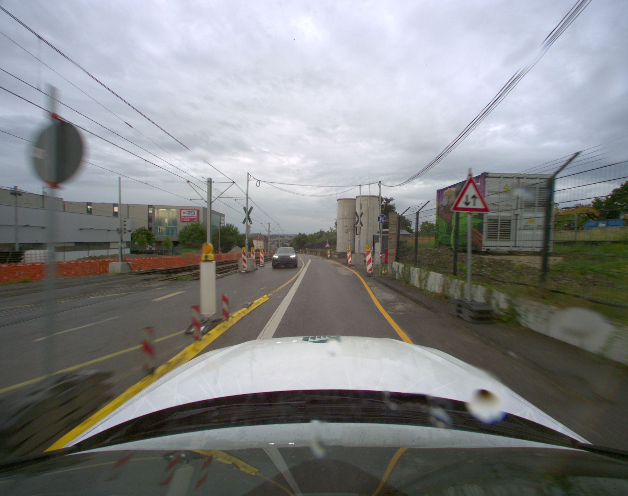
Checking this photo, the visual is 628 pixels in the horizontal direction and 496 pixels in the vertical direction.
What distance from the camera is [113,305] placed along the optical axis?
6.45m

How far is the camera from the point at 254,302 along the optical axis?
244 inches

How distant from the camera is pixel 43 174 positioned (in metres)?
1.89

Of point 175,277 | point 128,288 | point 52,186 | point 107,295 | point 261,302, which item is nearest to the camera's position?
point 52,186

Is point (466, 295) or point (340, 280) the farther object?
point (340, 280)

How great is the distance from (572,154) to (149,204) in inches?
3698

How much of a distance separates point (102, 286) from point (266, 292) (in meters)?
7.13

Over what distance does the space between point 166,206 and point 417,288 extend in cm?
8787

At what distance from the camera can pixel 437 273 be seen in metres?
7.17

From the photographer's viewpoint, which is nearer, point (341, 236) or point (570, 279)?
point (570, 279)

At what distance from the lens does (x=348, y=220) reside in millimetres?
35444

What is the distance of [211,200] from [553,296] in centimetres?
2101

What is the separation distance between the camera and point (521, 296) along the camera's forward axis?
4227 mm

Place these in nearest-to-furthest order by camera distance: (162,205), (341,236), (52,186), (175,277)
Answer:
(52,186), (175,277), (341,236), (162,205)

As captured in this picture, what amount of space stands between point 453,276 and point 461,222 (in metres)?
3.65

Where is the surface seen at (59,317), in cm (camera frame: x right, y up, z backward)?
(-587, -159, -534)

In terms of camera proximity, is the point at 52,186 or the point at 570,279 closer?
the point at 52,186

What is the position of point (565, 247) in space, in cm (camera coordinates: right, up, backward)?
(905, -3, -862)

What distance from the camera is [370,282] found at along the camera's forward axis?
10078 mm

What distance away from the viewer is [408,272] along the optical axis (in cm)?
912

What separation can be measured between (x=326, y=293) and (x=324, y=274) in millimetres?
5702

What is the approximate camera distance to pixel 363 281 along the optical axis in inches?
408

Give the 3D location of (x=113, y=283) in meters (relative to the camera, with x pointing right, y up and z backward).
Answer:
(-9.10, -1.64, -10.42)
